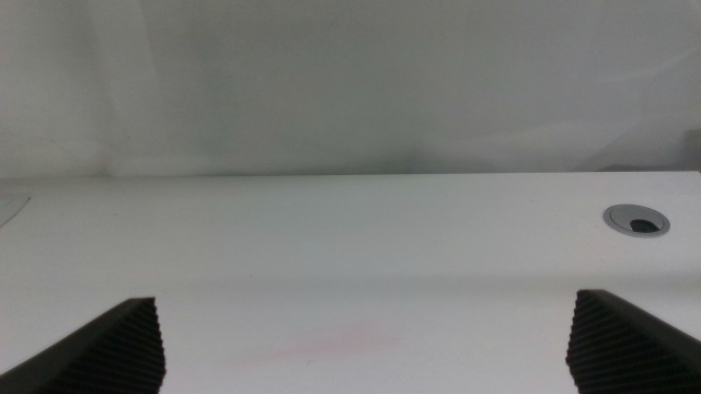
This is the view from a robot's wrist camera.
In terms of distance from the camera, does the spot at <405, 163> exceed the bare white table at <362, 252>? yes
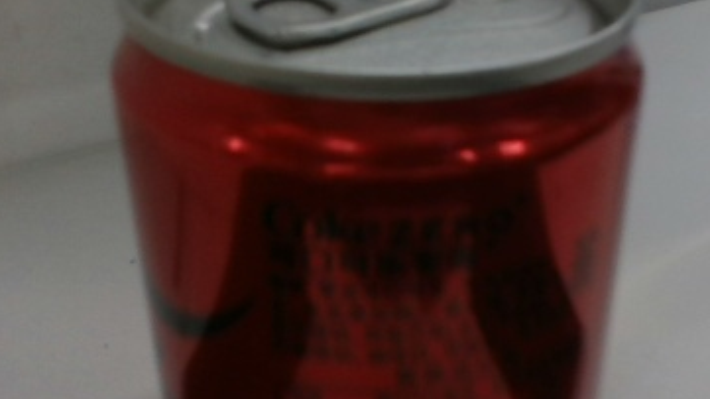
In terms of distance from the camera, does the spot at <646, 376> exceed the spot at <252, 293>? yes
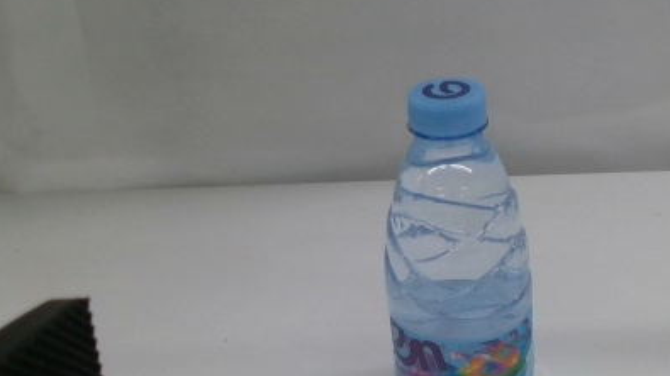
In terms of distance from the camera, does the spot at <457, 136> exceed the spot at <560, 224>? no
